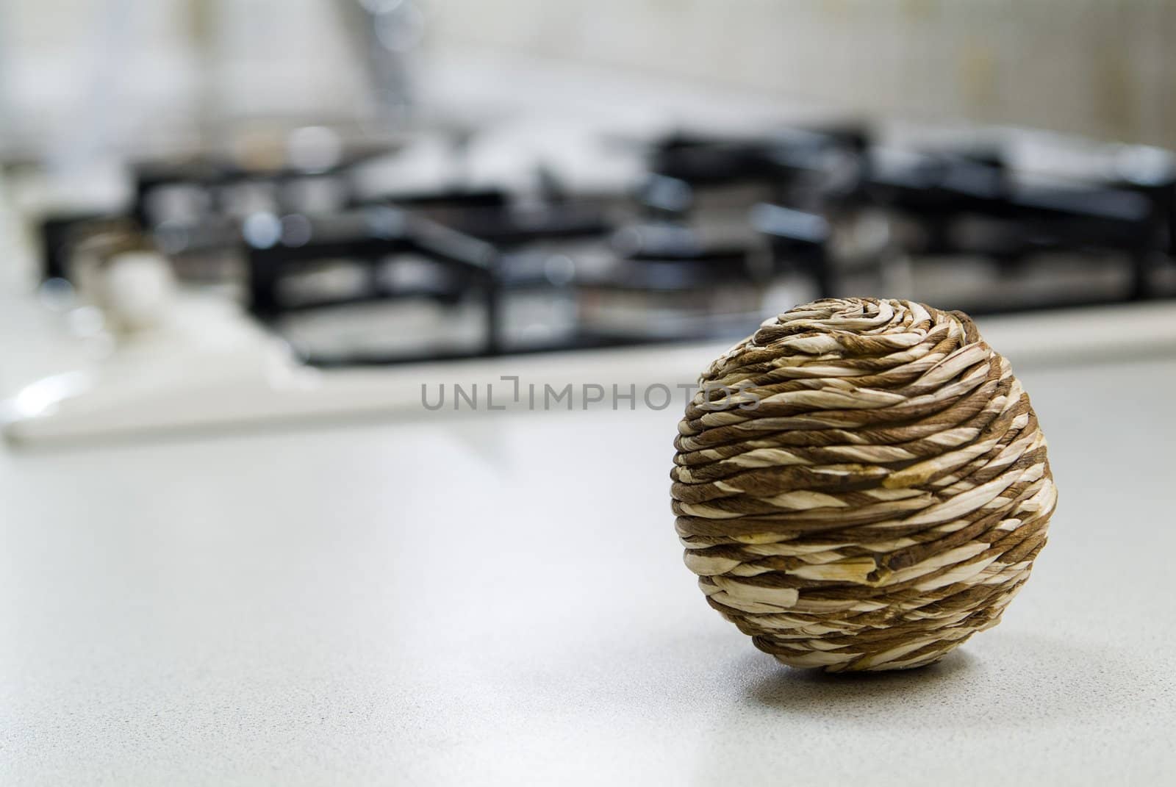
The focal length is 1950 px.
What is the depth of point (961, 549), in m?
0.43
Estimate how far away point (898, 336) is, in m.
0.43
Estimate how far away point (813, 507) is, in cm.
42.4
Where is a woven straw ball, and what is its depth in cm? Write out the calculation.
Location: (862, 485)
Opposite edges: (697, 573), (1028, 397)
Size in pixels = sqrt((1028 - 697)^2 + (573 - 397)^2) = 375 px
Physical size ≈ 8.3 cm
Depth = focal length * physical size / size in pixels = 1950 * 8.3 / 375 = 43.2 cm
